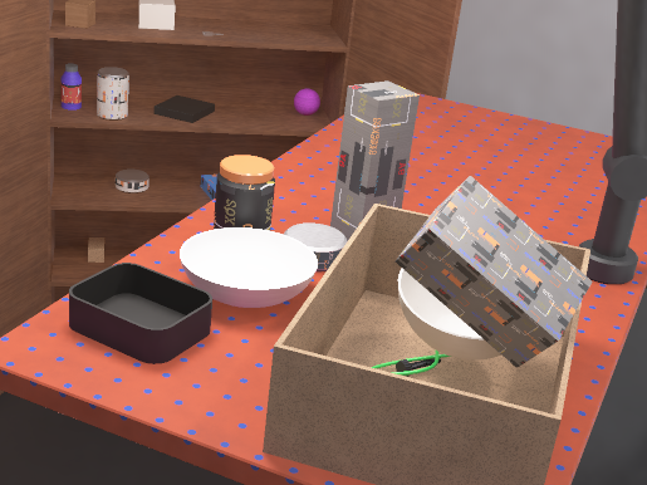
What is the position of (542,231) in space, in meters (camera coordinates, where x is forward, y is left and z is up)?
(1.573, -0.325, 0.015)

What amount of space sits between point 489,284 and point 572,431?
0.209 meters

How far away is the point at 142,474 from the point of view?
228.5 centimetres

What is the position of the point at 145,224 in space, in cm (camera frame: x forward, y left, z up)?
(278.1, 47.9, 4.9)

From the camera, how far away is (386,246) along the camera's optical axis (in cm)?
129.9

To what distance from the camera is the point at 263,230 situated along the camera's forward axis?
134.8 cm

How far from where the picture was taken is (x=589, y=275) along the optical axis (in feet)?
4.705

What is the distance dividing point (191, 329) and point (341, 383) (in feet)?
0.864

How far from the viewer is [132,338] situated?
111.8 cm

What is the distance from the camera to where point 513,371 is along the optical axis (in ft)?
3.904

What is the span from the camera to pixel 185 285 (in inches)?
47.44

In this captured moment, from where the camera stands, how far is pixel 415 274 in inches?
41.34

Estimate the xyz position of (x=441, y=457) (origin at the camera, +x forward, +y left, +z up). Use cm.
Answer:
(94.6, -10.7, -19.5)

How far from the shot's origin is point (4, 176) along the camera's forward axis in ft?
7.504
